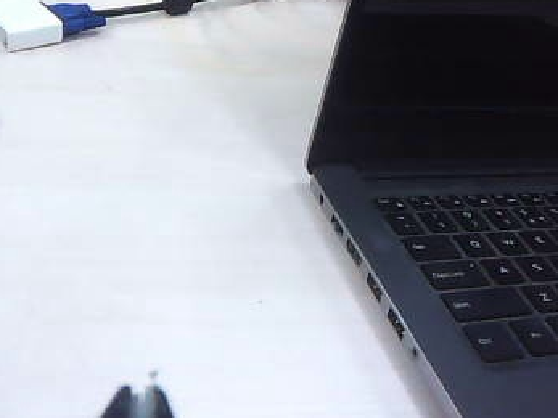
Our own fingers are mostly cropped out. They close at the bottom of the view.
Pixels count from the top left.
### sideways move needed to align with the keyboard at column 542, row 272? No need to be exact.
right by 16 centimeters

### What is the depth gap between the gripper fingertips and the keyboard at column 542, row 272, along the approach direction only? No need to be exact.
about 20 centimeters

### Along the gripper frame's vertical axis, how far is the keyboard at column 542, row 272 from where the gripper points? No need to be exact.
down by 15 centimeters

